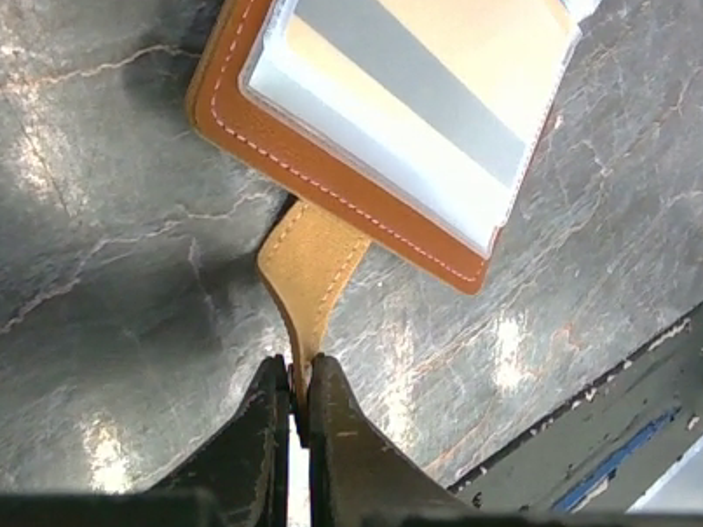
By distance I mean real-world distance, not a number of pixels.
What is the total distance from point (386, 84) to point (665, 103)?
0.160 m

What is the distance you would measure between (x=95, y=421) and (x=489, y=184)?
0.111 meters

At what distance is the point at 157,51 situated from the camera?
0.384ft

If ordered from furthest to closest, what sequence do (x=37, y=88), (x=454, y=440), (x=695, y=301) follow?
(x=695, y=301) > (x=454, y=440) > (x=37, y=88)

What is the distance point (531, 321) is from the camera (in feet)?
0.801

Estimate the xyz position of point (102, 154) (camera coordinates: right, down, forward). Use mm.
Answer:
(-43, -19, 116)

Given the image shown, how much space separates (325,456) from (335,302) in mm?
83

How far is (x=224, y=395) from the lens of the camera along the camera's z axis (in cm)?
15.4

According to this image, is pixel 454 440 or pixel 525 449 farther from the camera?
pixel 525 449

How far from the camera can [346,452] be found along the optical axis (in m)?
0.090

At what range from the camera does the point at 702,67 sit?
0.886ft

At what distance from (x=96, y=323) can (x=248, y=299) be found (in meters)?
0.035

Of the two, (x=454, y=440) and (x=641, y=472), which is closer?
(x=454, y=440)

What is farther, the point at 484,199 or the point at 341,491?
the point at 484,199

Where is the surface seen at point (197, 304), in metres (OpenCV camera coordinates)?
(-0.032, 0.009, 0.141)

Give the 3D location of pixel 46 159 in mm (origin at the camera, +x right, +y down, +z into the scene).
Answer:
(-50, -17, 110)

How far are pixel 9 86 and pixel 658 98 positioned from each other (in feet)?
0.737

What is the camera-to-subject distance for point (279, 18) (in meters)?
0.123

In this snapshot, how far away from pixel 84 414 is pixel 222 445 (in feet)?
0.169

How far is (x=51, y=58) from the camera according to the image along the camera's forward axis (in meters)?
0.105

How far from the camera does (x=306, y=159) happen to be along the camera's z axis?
13.6 centimetres

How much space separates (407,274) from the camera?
187mm

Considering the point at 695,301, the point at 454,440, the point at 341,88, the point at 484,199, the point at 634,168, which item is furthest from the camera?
the point at 695,301
